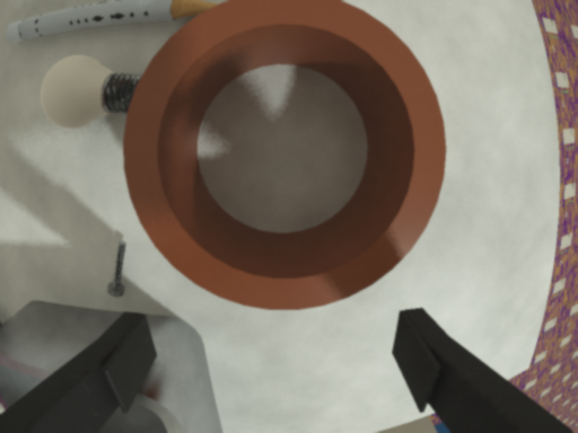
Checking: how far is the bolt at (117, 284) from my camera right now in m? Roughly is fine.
0.13

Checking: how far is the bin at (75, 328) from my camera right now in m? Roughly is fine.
0.12

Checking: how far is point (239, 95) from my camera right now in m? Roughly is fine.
0.12

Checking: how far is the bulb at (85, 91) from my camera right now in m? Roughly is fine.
0.09

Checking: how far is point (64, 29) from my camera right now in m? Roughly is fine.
0.10

